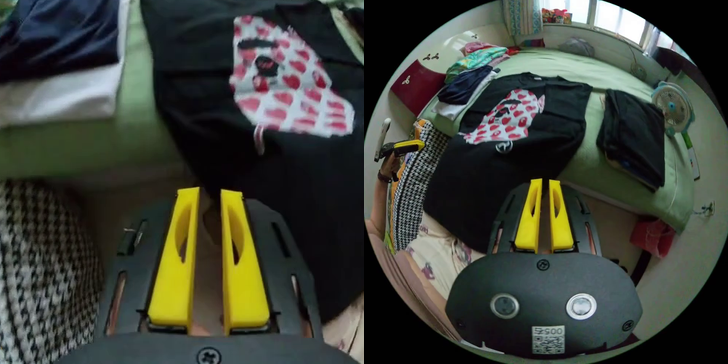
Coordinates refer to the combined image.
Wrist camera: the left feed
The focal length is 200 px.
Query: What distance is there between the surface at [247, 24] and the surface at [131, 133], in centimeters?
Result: My estimate is 35.1 cm.
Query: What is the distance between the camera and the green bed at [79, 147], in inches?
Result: The depth is 13.4 in.
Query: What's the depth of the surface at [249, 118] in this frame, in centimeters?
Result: Somewhere near 32.7 cm.
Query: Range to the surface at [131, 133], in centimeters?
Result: Somewhere near 34.3 cm.
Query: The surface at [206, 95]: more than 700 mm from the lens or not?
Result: no
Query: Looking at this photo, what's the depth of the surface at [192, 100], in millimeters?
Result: Close to 339 mm.
